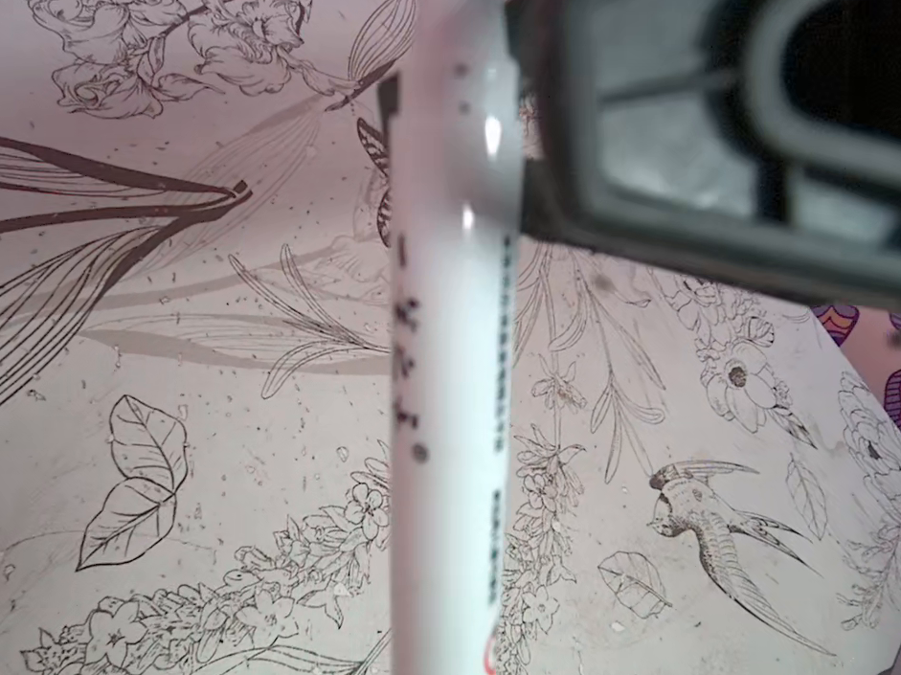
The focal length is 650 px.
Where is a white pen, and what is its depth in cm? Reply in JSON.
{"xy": [450, 427], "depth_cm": 6.7}
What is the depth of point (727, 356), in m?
0.488
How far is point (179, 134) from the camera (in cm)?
33.0
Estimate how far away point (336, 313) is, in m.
0.329
